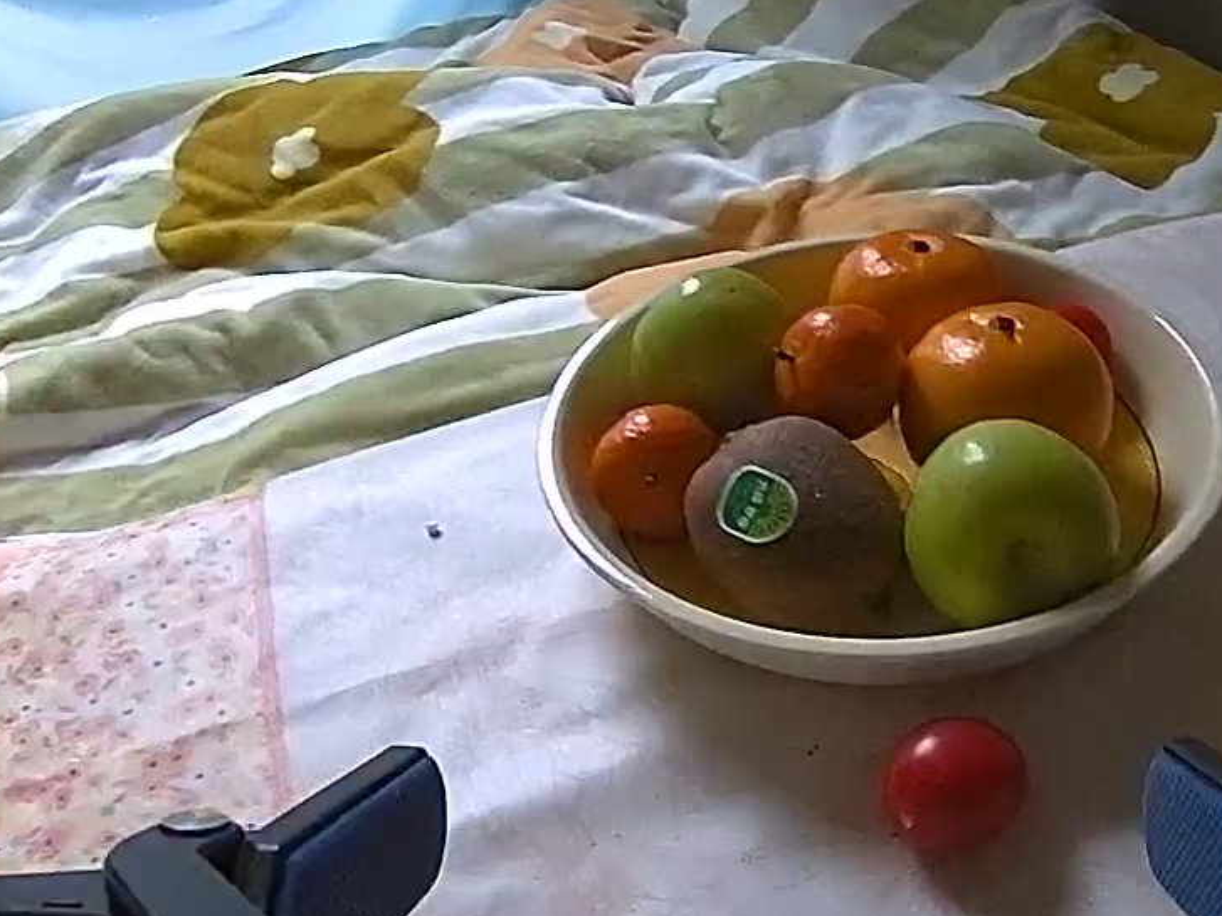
Which way should the camera turn, left or right, for the fruit bowl at column 1172, row 407 to still be visible after whatever is at the centre of the current view has left the frame? Return JSON.
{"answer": "right"}
If this image were displayed mirrored, would the part of the fruit bowl at column 1172, row 407 show up on the left or right half? Return JSON.
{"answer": "left"}
